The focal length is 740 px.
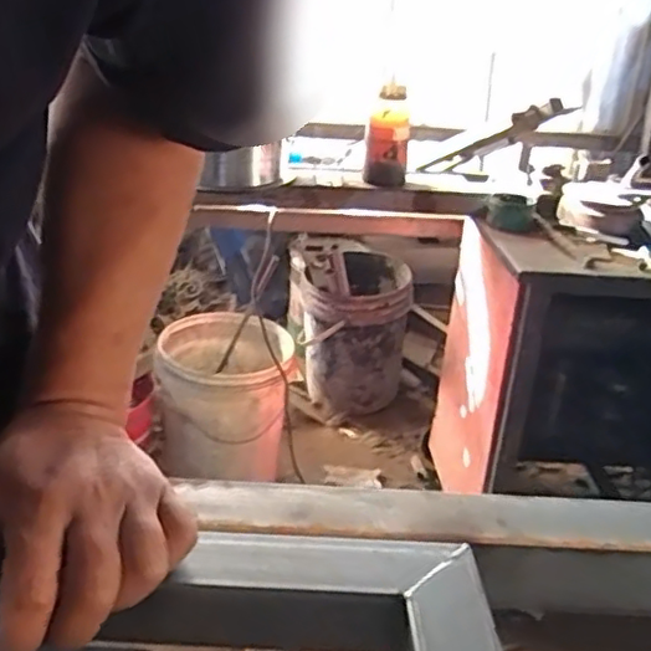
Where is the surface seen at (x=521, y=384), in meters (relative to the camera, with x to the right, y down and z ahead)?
(0.329, 0.098, 1.284)

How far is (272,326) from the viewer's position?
1.743m

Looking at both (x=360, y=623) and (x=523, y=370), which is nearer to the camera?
(x=360, y=623)

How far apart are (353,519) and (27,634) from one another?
0.174 meters

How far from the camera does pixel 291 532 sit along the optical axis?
40.3cm

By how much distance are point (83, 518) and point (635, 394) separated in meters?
1.362

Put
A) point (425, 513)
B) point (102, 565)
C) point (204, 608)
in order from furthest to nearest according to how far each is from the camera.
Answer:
point (425, 513) → point (204, 608) → point (102, 565)

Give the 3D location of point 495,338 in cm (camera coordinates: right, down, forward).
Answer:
(31.3, 2.3, 140.1)

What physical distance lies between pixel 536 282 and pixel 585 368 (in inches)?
14.01

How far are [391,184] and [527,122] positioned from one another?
2.291 ft

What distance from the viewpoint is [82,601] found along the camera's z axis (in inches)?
12.52

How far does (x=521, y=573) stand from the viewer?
415 millimetres

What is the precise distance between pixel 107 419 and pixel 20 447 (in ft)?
0.176

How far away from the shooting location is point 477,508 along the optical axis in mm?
437

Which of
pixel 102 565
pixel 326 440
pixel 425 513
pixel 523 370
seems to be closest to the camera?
pixel 102 565

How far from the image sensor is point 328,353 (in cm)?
202.8

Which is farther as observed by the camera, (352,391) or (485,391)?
(352,391)

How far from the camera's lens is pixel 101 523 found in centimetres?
33.9

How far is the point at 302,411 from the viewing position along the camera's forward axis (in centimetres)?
207.3

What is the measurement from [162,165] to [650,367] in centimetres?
127.5

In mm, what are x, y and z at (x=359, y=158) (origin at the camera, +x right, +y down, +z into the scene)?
(126, -625, 2741)

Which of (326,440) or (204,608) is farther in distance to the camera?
(326,440)

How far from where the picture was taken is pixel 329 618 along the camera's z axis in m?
0.376
